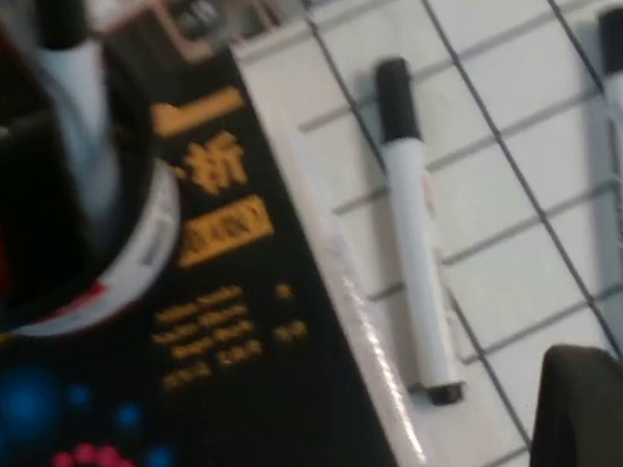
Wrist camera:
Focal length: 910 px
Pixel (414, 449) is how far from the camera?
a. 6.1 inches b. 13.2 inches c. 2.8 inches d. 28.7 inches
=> b
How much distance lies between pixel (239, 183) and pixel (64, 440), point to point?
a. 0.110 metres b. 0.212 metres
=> a
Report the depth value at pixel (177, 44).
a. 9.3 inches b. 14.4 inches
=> b
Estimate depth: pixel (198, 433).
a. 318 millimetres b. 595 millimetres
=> a
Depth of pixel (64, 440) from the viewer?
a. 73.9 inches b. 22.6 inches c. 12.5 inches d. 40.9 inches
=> c
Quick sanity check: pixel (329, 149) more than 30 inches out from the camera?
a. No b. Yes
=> a
